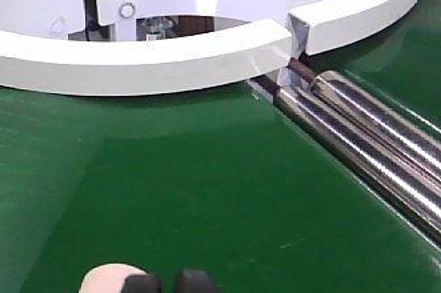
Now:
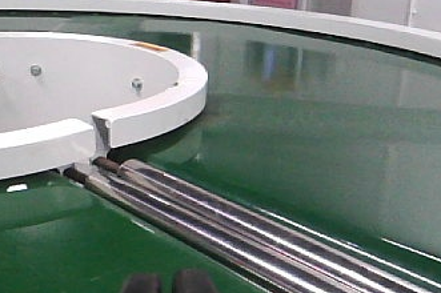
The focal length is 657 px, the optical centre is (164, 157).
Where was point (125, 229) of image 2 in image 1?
[322, 177]
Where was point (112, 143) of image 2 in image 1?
[310, 48]
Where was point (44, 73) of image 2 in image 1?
out of view
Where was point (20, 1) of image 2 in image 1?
out of view
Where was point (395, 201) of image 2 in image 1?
out of view
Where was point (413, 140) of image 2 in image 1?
out of view
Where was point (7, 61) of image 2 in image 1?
out of view
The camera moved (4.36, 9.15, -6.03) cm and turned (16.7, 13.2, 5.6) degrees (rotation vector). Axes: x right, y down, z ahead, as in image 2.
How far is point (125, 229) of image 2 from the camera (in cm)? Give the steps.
Match in image 1: (322, 177)
Lens distortion: small
With the camera's turn undone = (322, 177) rotated by (-16.7, -13.2, -5.6) degrees = (182, 364)
Shift in y = 364 − 229 = 135 px
Pixels from centre = 364 − 157 = 207 px
Depth = (focal length × move down − pixels from centre × move ahead) / shift = (657 × 9.15 − 207 × (-6.03)) / 135 = (6011.55 − (-1248.21)) / 135 = 7259.76 / 135 = 53.8 cm
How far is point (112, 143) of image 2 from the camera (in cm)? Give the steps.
Match in image 1: (310, 48)
Lens distortion: small
With the camera's turn undone = (310, 48) rotated by (-16.7, -13.2, -5.6) degrees = (153, 236)
Shift in y = 236 − 143 = 93 px
Pixels from centre = 236 − 157 = 79 px
Depth = (focal length × move down − pixels from centre × move ahead) / shift = (657 × 9.15 − 79 × (-6.03)) / 93 = (6011.55 − (-476.37)) / 93 = 6487.92 / 93 = 69.8 cm
